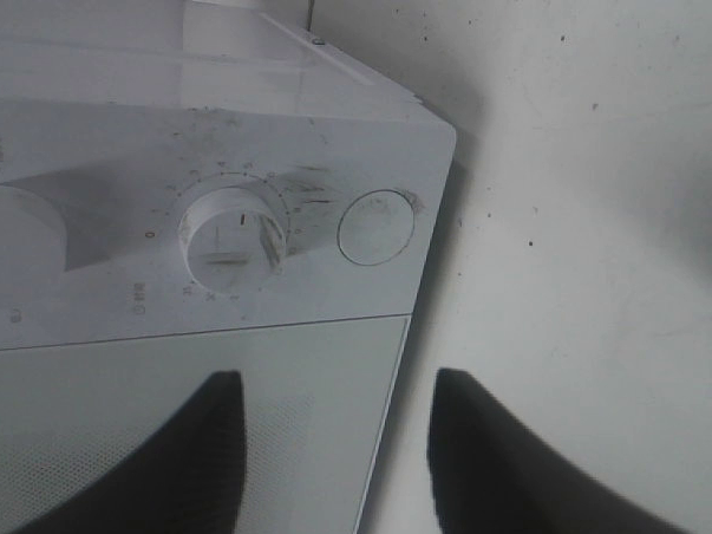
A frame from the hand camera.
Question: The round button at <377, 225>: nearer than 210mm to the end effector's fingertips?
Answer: yep

